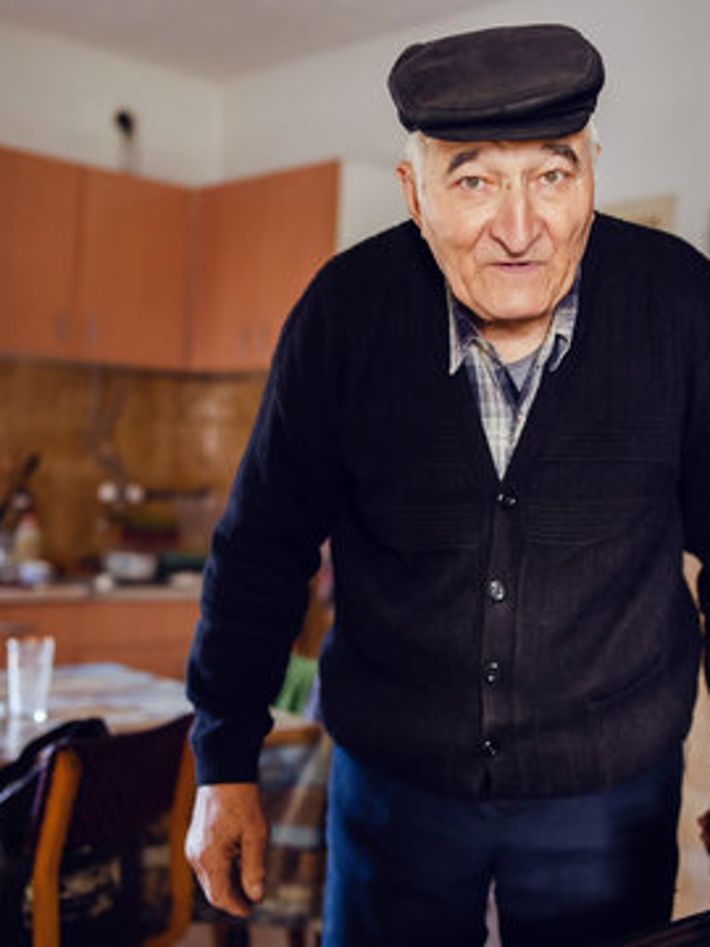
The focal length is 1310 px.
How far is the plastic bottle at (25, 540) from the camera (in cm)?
466.4
